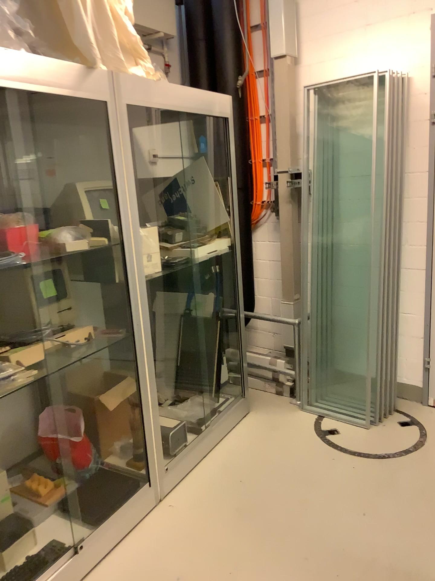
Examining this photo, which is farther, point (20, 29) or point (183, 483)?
point (183, 483)

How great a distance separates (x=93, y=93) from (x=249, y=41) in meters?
1.93

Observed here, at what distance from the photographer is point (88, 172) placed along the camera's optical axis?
2.94 meters

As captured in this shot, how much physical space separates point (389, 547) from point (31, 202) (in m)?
2.27

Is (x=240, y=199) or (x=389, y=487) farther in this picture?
(x=240, y=199)

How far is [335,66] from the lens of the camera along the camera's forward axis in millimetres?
3074

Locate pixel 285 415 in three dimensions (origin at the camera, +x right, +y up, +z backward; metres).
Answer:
(0.45, -0.85, -3.13)

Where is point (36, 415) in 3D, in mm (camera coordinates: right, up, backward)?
(-944, -686, -2529)

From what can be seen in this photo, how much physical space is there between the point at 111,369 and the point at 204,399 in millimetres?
696

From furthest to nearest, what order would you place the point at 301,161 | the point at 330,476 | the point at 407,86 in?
the point at 301,161, the point at 407,86, the point at 330,476

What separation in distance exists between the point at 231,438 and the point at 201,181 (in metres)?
1.53

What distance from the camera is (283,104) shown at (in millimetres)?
3379

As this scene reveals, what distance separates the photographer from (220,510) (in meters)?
2.27

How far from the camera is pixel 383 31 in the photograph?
2.85m

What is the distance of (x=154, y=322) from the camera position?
10.9 ft

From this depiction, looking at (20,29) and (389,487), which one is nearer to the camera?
(20,29)

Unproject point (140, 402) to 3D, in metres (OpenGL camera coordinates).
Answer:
(-0.36, -0.55, -2.28)

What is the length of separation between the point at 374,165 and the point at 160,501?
2.14m

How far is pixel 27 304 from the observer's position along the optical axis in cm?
194

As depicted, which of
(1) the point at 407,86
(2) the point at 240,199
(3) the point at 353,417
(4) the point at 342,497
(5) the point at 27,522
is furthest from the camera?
(2) the point at 240,199

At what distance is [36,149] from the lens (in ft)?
8.78

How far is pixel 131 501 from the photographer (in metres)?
2.21

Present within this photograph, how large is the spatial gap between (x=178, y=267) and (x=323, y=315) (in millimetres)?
1045
